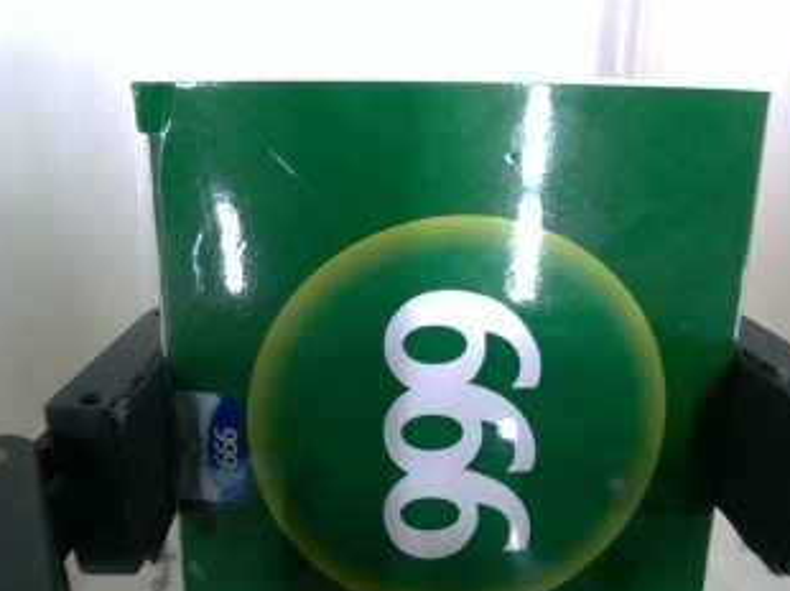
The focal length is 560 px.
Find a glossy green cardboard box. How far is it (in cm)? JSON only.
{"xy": [454, 248], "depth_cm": 7.1}
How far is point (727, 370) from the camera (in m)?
0.077
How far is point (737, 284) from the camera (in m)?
0.075
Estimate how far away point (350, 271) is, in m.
0.071
